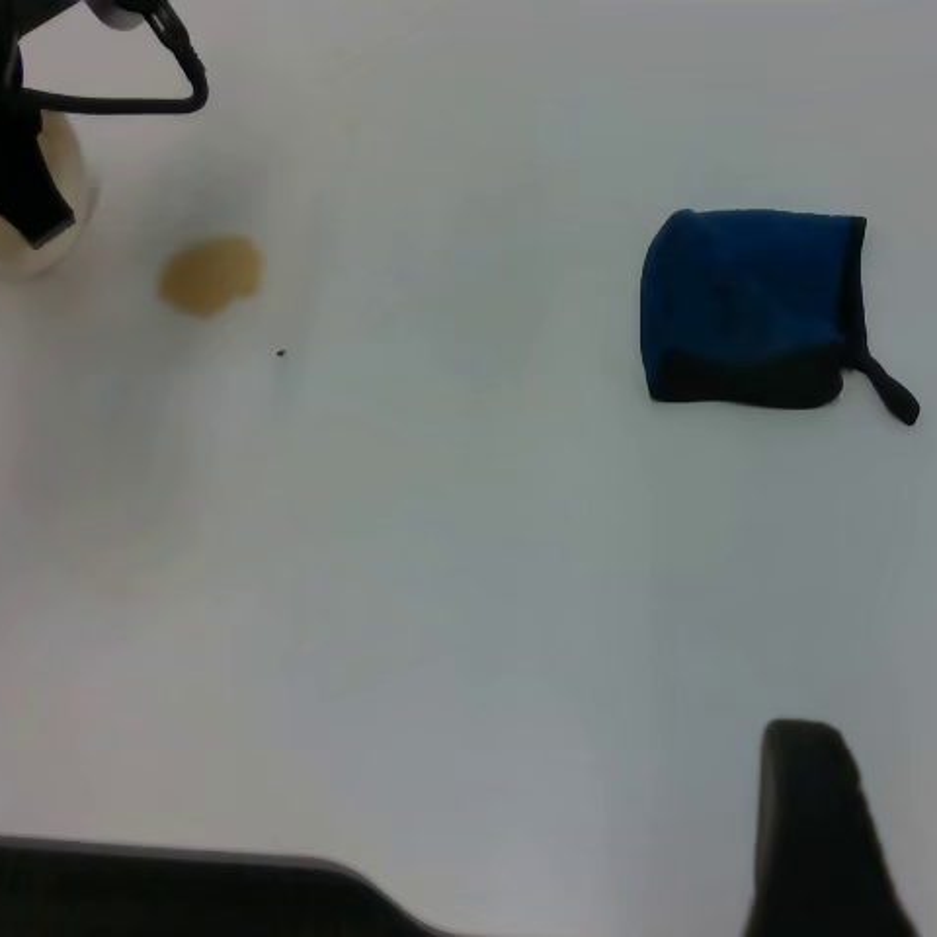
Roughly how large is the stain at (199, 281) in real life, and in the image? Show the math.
True size ≈ 5.6 cm
Opposite edges: (164, 299), (260, 251)
Size in pixels = √((260 - 164)² + (299 - 251)²) = 107 px
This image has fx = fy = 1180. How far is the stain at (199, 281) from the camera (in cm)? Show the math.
Distance = focal length × true size / size in pixels = 1180 × 5.6 / 107 = 61.8 cm
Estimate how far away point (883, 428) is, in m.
0.58
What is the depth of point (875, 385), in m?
0.59
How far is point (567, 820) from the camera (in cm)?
47.8
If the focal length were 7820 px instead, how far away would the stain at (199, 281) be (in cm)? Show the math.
Distance = focal length × true size / size in pixels = 7820 × 5.6 / 107 = 409.3 cm
